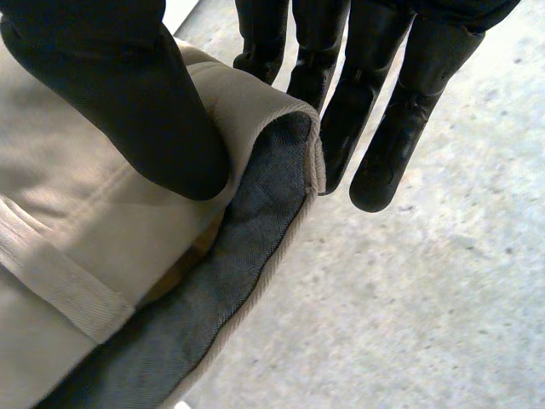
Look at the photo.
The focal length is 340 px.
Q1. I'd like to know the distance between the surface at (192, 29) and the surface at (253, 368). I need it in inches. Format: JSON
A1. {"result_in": 34.0}

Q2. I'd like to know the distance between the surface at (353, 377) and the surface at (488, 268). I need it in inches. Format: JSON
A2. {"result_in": 12.3}

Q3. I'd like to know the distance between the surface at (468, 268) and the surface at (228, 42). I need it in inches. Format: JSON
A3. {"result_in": 30.2}

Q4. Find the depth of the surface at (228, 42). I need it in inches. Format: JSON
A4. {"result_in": 34.5}

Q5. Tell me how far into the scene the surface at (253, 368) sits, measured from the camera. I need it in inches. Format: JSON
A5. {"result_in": 25.9}

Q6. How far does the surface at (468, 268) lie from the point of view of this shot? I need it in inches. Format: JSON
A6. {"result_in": 24.0}

